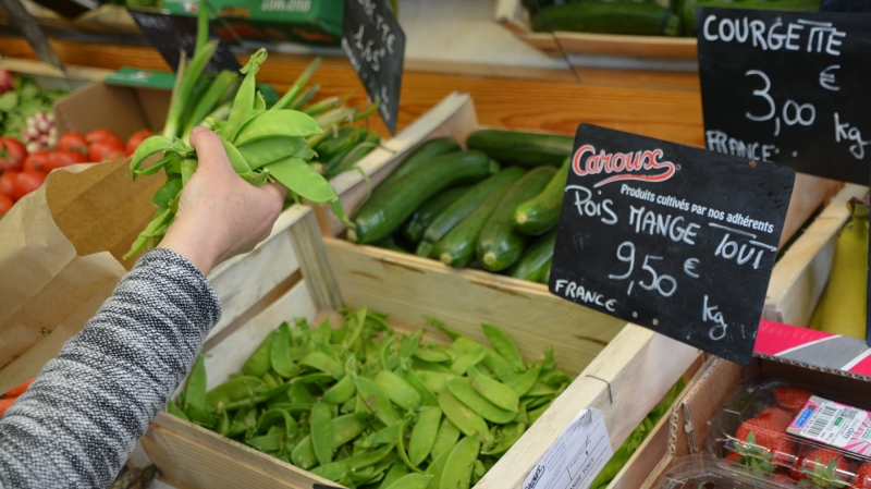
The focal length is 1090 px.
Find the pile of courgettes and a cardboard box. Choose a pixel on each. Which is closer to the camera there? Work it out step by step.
Pile of courgettes: pixel (474, 204), depth ≈ 100.2 cm
Cardboard box: pixel (112, 109), depth ≈ 135.9 cm
Compare the depths: 100.2 < 135.9
Closer to the camera: pile of courgettes
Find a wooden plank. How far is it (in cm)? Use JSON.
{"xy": [470, 303], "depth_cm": 93.3}
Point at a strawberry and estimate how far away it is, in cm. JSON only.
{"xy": [765, 440], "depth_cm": 71.7}
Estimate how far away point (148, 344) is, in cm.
64.3
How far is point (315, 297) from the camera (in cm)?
102.3
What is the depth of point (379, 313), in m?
0.988
